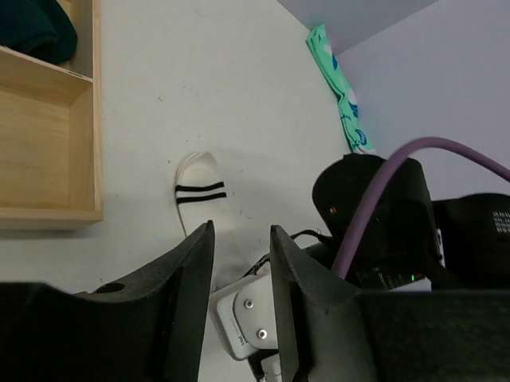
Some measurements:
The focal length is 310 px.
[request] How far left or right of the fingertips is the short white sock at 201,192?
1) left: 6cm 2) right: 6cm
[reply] 1
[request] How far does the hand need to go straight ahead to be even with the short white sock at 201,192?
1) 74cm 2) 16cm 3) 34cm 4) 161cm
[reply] 2
